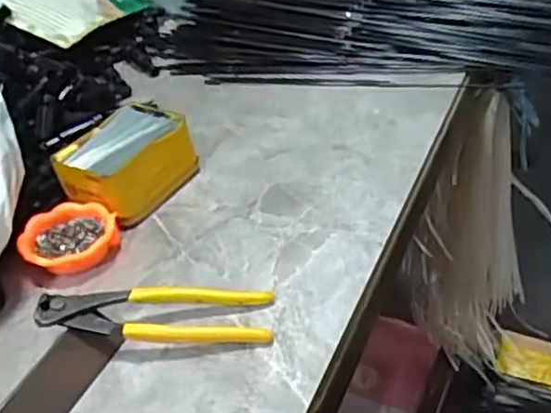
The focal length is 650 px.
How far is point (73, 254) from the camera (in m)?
0.547
